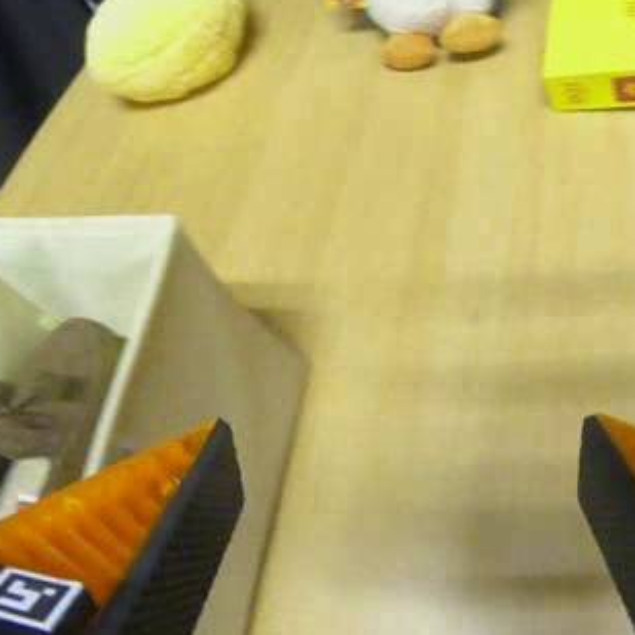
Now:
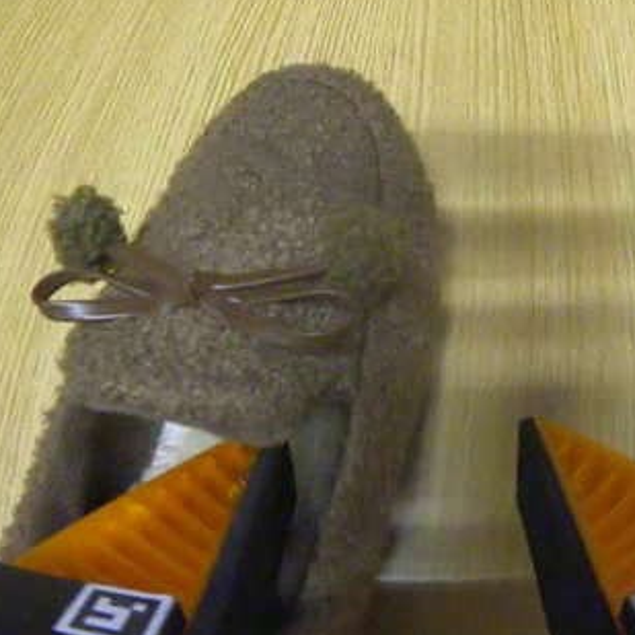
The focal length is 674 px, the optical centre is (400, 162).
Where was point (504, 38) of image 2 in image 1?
out of view
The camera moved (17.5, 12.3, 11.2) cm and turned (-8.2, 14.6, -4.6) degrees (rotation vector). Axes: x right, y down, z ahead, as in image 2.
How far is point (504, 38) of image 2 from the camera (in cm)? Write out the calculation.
In image 1: out of view, so can't triangulate
Depth by eye: about 28.1 cm
